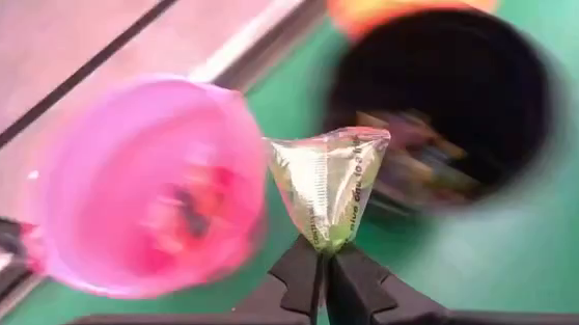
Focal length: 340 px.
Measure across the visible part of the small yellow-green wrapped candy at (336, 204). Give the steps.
Actual size ≈ 3.4 cm
Edges: (327, 133), (342, 245)
Size in the image = √((342 − 327)² + (245 − 133)²) = 113 px
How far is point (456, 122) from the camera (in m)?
0.283
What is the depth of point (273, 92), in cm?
36.2
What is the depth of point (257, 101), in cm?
36.1
